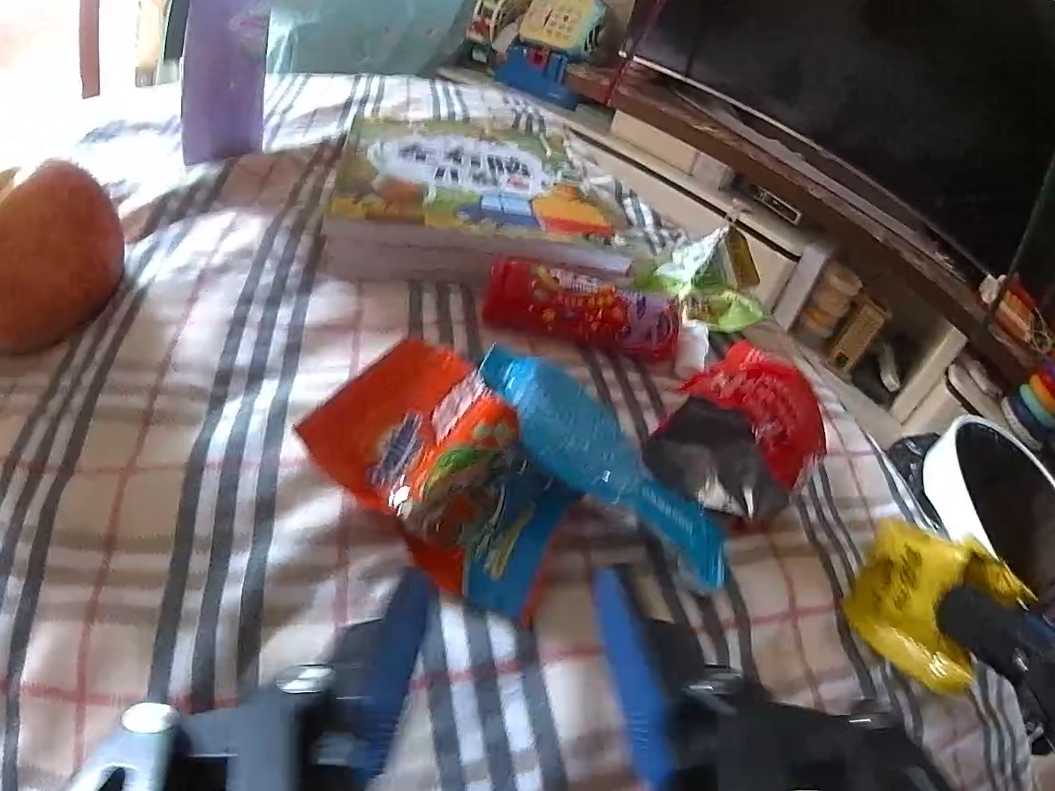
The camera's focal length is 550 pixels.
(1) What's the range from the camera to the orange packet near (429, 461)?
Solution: 0.139 m
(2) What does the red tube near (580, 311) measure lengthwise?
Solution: 0.091 m
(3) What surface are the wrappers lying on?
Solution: They are lying on a white cloth with a plaid pattern of dark and red stripes.
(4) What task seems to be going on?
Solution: Robot grippers seem to be clearing up wrappers, perhaps to put them in the white bin at the right.
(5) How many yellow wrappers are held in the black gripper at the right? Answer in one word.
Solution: One
